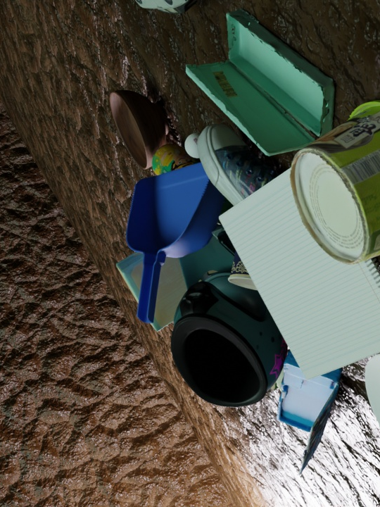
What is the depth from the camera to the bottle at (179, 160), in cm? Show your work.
Opposite edges: (152, 158), (231, 205)
Real span across the line of sight ~ 15.6 cm
Apparent span = sqrt((231 - 152)**2 + (205 - 158)**2) = 92 px
Focal length ~ 650 px
Distance from the camera = focal length * real span / apparent span = 650 * 15.6 / 92 = 110.2 cm
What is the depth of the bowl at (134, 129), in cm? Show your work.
Opposite edges: (112, 91), (148, 168)
Real span across the line of sight ~ 15.5 cm
Apparent span = sqrt((148 - 112)**2 + (168 - 91)**2) = 85 px
Distance from the camera = focal length * real span / apparent span = 650 * 15.5 / 85 = 118.5 cm
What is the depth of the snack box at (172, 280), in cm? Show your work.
Opposite edges: (126, 284), (218, 229)
Real span across the line of sight ~ 18.8 cm
Apparent span = sqrt((218 - 126)**2 + (284 - 229)**2) = 107 px
Distance from the camera = focal length * real span / apparent span = 650 * 18.8 / 107 = 114.2 cm
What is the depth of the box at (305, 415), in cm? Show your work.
Opposite edges: (334, 370), (300, 472)
Real span across the line of sight ~ 17.9 cm
Apparent span = sqrt((334 - 300)**2 + (472 - 370)**2) = 108 px
Distance from the camera = focal length * real span / apparent span = 650 * 17.9 / 108 = 107.7 cm
